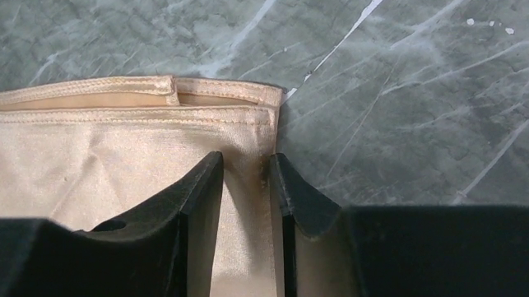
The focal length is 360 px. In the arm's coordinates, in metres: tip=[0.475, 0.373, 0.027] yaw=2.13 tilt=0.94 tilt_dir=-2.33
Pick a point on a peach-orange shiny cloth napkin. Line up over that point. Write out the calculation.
Peach-orange shiny cloth napkin: at (60, 152)
Where the gripper would land: (253, 159)
Gap right in the picture ≈ -0.109 m
Gap up in the picture ≈ 0.000 m
Picture right, in the arm's axes = (cos(yaw), sin(yaw)) = (cos(2.13), sin(2.13)) = (-0.531, 0.848)
Picture up, in the arm's axes = (-sin(yaw), cos(yaw)) = (-0.848, -0.531)
Move = gap right × picture right + gap up × picture up = -0.109 × (-0.531, 0.848) + 0.000 × (-0.848, -0.531) = (0.058, -0.092) m
Target = tip + move = (0.475, 0.373) + (0.058, -0.092) = (0.533, 0.281) m
Length of the move = √(0.058² + (-0.092)²) = 0.109 m
Lined up before moving (within 0.02 m)? 0.109 ≥ 0.02, so no
